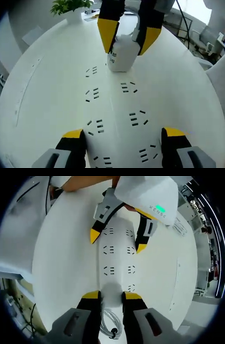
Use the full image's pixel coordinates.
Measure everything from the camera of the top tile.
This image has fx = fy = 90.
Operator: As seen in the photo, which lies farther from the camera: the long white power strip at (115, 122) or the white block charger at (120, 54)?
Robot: The more distant is the white block charger.
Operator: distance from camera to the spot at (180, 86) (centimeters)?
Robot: Looks like 14.7 centimeters.
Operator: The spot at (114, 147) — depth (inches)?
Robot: Roughly 3.0 inches.
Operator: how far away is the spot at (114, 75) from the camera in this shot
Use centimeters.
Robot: Estimated at 14.4 centimeters.
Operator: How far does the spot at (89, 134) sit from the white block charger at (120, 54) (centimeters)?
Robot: Looks like 10.9 centimeters.
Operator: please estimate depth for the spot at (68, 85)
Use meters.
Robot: Approximately 0.176 meters.
